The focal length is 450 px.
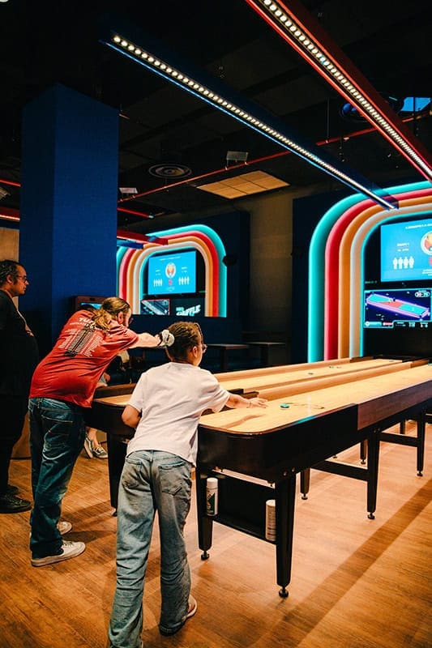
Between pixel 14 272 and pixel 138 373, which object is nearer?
pixel 14 272

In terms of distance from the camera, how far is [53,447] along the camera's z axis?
244 centimetres

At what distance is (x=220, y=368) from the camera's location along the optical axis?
652 cm

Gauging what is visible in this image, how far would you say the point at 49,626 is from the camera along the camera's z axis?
1947mm

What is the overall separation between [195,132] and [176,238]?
3658 millimetres

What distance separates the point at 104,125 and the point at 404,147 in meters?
2.79

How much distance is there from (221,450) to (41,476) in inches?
44.7

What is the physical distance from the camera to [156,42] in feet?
9.39

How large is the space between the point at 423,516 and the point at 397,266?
4.27m

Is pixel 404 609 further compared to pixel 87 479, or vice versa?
pixel 87 479

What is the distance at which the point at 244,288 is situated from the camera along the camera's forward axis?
8836 millimetres

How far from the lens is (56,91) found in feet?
12.6

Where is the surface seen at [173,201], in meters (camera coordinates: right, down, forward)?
(-0.85, -2.42, 8.89)

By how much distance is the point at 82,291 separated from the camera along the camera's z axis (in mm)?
4059

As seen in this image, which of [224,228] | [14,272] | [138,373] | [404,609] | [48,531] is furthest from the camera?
[224,228]

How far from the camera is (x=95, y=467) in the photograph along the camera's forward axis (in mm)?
4172

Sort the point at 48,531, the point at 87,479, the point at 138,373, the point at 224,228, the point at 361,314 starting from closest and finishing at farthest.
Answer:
the point at 48,531
the point at 87,479
the point at 138,373
the point at 361,314
the point at 224,228

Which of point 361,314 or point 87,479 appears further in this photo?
point 361,314

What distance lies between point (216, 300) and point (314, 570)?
276 inches

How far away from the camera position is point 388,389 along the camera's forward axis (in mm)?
3119

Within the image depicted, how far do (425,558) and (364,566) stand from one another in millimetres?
398

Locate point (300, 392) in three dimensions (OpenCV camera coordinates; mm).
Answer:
(573, 465, 3070)

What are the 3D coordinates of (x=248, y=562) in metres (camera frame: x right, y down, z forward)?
(0.18, 1.34, 2.54)
